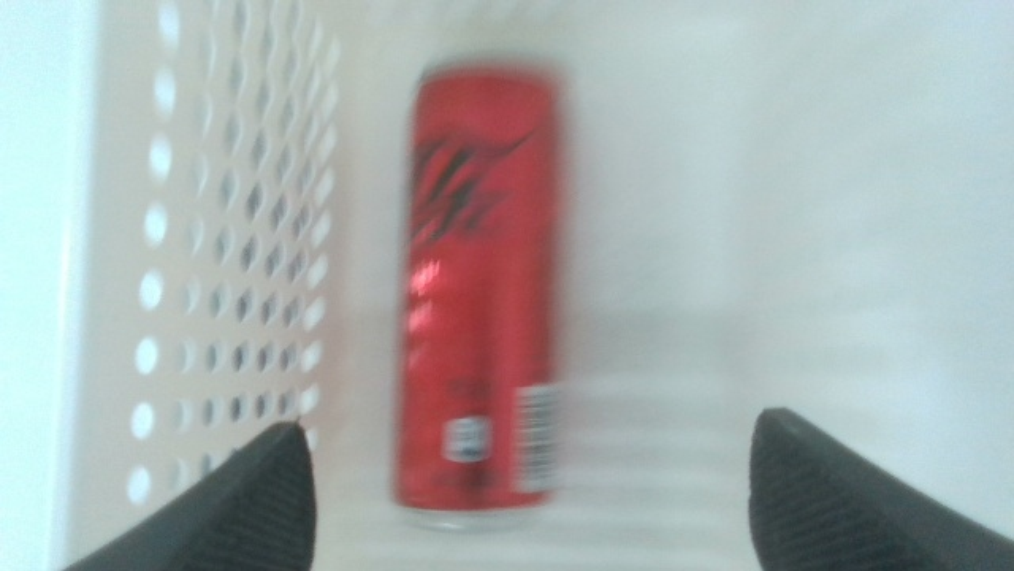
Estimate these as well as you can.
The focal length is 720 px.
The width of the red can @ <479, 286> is 1.7 inches.
